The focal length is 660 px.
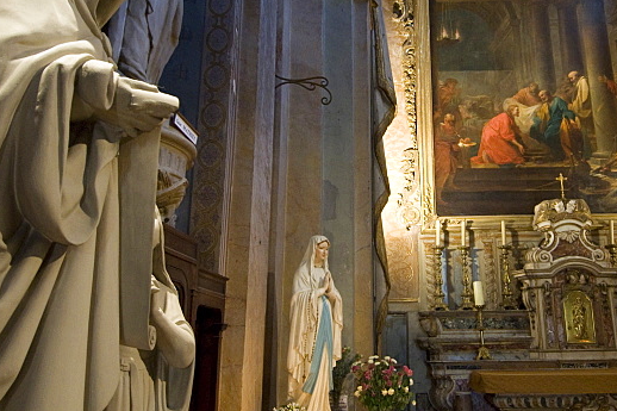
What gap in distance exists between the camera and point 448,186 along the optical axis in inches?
420

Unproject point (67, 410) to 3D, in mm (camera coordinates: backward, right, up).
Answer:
(-1265, -421, -360)

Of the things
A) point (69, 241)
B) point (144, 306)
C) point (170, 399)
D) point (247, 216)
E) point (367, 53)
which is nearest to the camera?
point (69, 241)

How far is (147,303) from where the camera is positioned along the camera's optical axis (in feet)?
4.81

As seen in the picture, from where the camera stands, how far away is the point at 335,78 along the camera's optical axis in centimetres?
703

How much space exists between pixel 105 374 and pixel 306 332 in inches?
145

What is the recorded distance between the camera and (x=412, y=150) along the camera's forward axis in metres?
10.8

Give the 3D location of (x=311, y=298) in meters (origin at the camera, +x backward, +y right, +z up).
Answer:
(-5.01, 0.04, -0.68)

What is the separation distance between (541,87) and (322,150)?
6017 millimetres

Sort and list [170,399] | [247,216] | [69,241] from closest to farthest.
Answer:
[69,241] → [170,399] → [247,216]

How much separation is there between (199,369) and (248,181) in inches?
53.6

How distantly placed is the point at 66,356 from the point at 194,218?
359 cm

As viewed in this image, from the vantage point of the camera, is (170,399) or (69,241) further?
(170,399)

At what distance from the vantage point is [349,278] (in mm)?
6310

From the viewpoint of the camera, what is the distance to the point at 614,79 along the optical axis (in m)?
10.9

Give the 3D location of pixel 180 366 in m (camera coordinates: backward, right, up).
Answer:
(-1.73, -0.31, -0.40)

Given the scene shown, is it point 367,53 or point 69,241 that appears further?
point 367,53

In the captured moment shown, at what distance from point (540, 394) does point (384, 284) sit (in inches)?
105

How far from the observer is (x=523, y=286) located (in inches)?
373

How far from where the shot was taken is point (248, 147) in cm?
511

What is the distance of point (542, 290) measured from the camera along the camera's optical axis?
9.08 m

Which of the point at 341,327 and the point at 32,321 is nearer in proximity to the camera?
the point at 32,321

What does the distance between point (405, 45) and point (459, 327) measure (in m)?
4.98
